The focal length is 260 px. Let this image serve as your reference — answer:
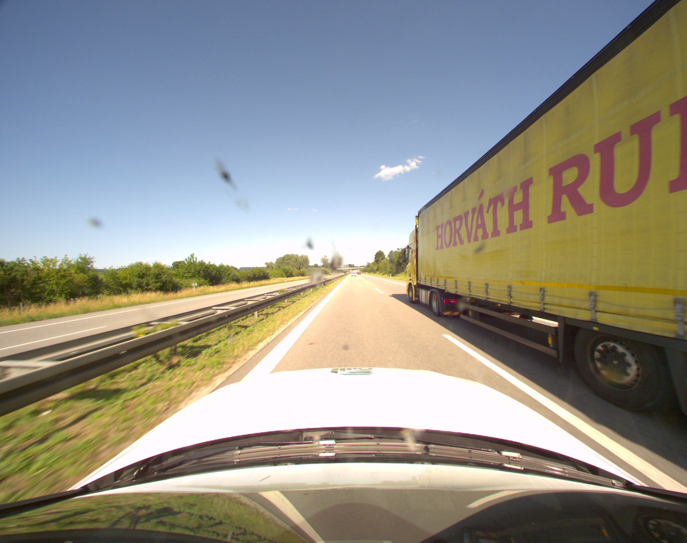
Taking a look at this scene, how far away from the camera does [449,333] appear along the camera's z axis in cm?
621

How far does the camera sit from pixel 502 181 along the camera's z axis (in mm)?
4897

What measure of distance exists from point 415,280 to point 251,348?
849 cm

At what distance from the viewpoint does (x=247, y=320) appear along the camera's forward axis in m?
8.04

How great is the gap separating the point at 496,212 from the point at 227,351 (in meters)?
5.87

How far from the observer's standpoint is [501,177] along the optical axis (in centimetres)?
496

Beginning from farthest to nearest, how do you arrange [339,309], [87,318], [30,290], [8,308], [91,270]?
[91,270]
[30,290]
[8,308]
[87,318]
[339,309]

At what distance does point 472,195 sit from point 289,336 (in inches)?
215

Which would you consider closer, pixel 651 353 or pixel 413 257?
pixel 651 353

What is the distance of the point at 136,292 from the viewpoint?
29.8 meters

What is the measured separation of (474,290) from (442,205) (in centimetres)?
326

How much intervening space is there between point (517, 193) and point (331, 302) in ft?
31.9

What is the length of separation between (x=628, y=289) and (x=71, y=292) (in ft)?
112

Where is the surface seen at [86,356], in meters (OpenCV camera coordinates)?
(-2.78, 0.90, 2.72)

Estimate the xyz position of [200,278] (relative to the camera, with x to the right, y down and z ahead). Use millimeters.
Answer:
(-24021, 1391, 41781)

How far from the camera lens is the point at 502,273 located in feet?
15.9

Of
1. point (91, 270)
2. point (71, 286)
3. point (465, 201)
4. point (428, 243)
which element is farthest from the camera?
point (91, 270)

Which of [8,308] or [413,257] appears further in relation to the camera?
[8,308]

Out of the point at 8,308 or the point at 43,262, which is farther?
the point at 43,262

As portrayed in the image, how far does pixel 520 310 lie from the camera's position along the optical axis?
5.14 metres

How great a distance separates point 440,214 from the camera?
8197mm

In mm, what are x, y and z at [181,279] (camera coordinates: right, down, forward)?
(-25586, 1506, 39546)

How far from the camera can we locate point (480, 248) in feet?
18.5
